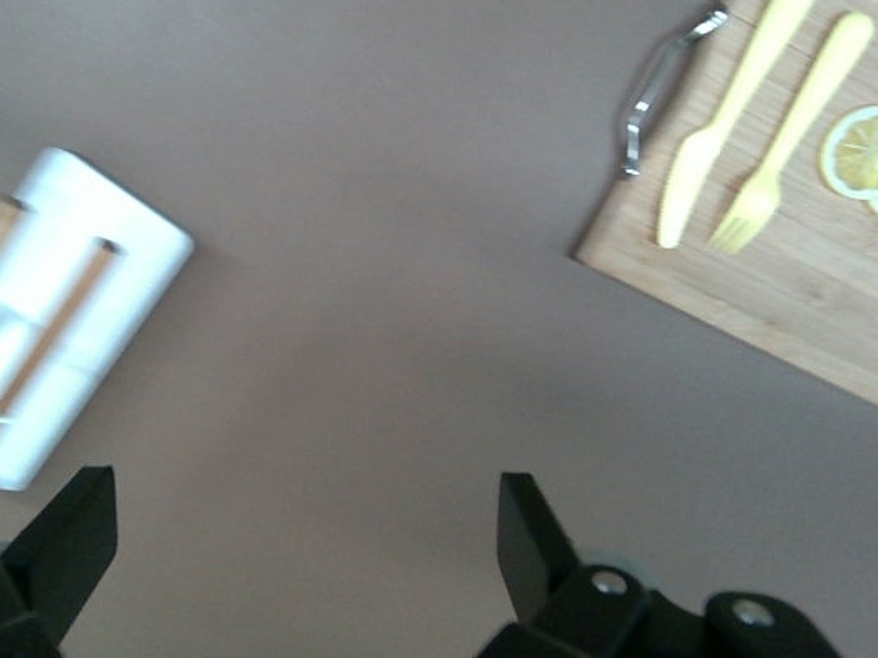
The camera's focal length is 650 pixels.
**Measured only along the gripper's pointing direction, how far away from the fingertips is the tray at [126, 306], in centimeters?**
27.6 cm.

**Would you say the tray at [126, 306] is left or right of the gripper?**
Left.

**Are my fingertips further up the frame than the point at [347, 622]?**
Yes.

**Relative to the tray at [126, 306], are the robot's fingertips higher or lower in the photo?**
Lower.

